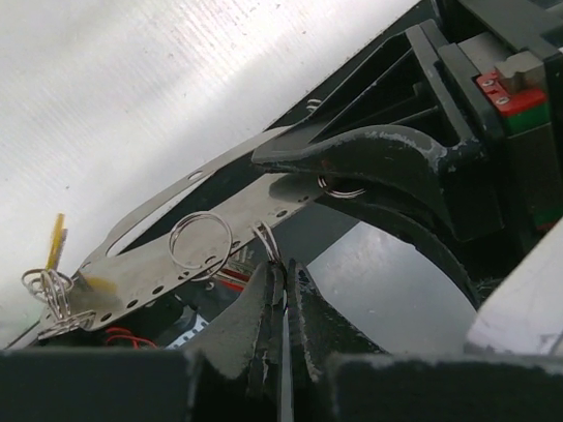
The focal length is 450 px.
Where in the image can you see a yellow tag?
(57,240)

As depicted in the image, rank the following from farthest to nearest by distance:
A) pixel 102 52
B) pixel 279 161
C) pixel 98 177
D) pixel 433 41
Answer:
1. pixel 98 177
2. pixel 102 52
3. pixel 279 161
4. pixel 433 41

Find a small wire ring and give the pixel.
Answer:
[265,238]

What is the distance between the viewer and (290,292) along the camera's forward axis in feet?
0.362

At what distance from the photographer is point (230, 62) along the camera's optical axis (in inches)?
14.17

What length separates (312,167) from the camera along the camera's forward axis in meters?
0.156

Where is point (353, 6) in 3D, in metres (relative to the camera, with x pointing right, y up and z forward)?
(0.060, 0.169, 0.369)

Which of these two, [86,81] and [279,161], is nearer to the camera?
[279,161]

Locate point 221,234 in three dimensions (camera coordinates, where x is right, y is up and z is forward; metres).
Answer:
(-0.023, -0.009, 0.175)

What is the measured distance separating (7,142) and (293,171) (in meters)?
0.274

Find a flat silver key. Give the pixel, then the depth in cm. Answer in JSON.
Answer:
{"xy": [157, 261], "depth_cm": 18.5}

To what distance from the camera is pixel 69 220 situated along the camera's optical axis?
368 mm

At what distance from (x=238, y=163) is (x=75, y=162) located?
0.129 meters

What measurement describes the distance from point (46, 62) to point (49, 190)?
97 millimetres

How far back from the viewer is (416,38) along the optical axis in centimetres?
14.6

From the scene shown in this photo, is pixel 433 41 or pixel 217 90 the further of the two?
pixel 217 90

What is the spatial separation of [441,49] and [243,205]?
9.2 centimetres

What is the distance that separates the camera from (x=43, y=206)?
0.359 meters

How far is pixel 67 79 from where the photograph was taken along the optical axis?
0.336 m

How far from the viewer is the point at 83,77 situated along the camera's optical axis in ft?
1.109
